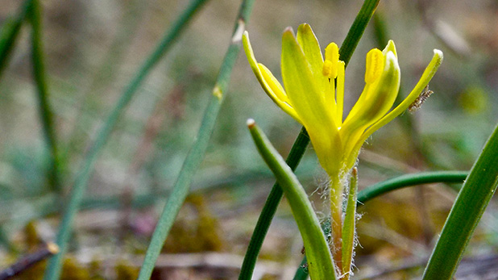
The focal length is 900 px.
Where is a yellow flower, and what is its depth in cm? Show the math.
Location: (328, 92)
Edge pixels: (251, 64), (397, 114)
Span in the image = √((397 - 251)² + (114 - 64)²) = 154 px
Real span ≈ 1.6 cm
Depth = focal length × real span / span in the image = 900 × 1.6 / 154 = 9.4 cm
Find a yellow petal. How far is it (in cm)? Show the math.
Location: (310, 102)
Edge pixels: (284, 31), (334, 172)
Span in the image = √((334 - 284)² + (172 - 31)²) = 150 px
Real span ≈ 1.5 cm
Depth = focal length × real span / span in the image = 900 × 1.5 / 150 = 9.0 cm
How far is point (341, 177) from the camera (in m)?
0.097
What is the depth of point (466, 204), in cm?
9.6
